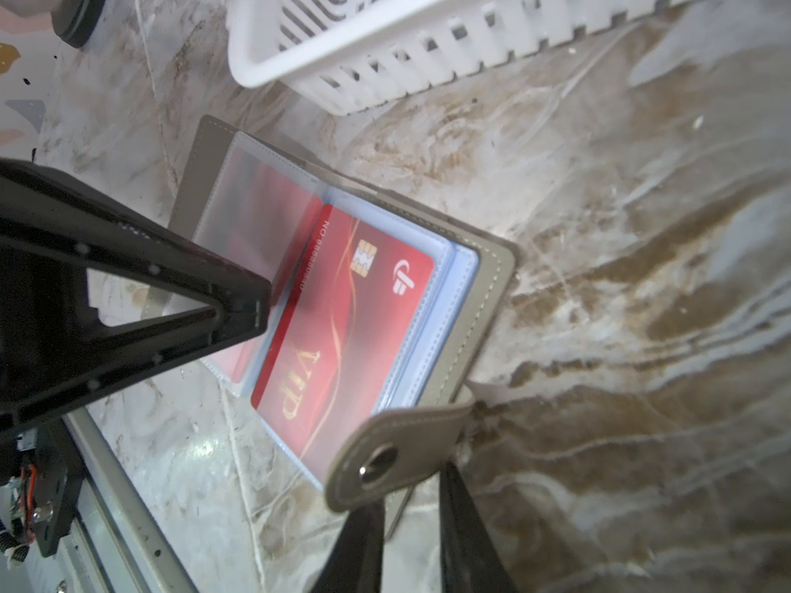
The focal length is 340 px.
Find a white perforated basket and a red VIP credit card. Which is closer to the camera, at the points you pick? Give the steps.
White perforated basket: at (361, 50), depth ≈ 9.7 cm
Red VIP credit card: at (364, 274), depth ≈ 12.0 cm
Depths: 9.7 < 12.0
Closer: white perforated basket
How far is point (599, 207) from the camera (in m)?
0.093
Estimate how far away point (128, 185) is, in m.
0.256
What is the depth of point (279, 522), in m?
0.142
